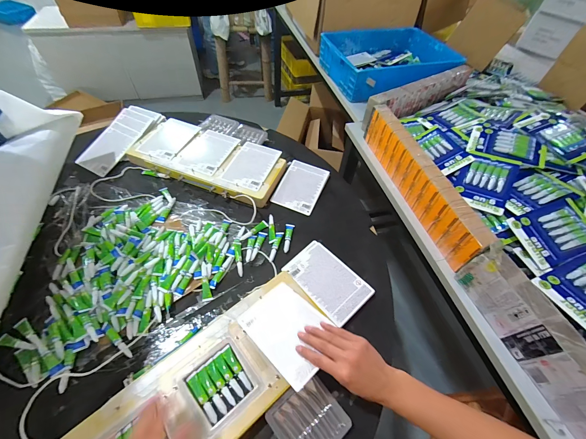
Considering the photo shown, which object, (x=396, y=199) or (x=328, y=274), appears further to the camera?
(x=396, y=199)

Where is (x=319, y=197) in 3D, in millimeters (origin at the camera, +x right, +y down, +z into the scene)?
(72, -60, 722)

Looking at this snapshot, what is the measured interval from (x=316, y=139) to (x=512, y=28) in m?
0.94

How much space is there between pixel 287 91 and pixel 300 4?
3.692ft

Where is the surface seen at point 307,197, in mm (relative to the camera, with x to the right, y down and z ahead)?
(41, -61, 721)

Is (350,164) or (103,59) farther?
(103,59)

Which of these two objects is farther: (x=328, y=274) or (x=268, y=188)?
(x=268, y=188)

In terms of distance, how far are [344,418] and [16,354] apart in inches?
22.74

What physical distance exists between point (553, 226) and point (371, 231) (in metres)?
0.37

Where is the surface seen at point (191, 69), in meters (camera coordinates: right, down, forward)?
(-0.811, -1.208, 2.106)

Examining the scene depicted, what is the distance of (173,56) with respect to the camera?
2025mm

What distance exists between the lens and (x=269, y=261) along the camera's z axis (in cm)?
60.5

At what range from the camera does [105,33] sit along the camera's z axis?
6.095 feet

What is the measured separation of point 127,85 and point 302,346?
2507 mm

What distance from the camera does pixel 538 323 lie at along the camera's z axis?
1.483 ft

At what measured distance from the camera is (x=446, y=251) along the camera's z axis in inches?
24.54

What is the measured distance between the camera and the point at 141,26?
1.83 metres

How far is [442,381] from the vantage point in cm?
115.0

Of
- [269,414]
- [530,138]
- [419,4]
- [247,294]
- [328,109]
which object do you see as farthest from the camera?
[328,109]

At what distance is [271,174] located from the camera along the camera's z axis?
720 mm

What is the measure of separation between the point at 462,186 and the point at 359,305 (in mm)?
396

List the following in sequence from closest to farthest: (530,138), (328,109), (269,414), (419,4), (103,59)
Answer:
(269,414) → (530,138) → (419,4) → (328,109) → (103,59)

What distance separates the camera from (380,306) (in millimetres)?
583
